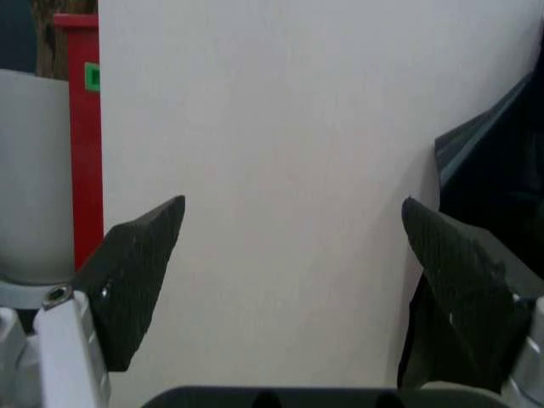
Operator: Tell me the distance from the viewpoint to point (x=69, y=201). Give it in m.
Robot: 0.614
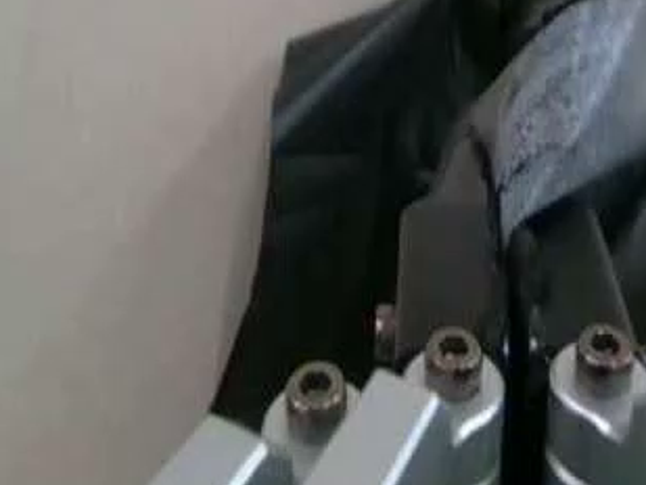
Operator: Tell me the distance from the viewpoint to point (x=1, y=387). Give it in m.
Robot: 0.417
